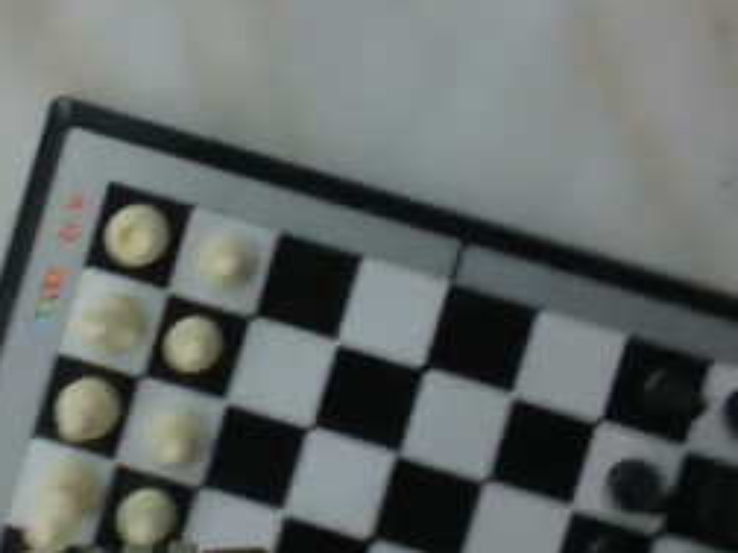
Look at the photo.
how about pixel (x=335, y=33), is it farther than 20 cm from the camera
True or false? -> true
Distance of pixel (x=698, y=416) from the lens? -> 34.8 cm
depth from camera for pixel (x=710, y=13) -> 35.8 cm
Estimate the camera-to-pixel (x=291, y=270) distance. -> 33.4 cm
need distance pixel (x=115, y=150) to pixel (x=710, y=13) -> 15.9 cm
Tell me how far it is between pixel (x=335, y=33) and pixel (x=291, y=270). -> 6.4 cm
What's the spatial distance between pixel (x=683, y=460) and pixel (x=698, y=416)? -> 1.2 cm
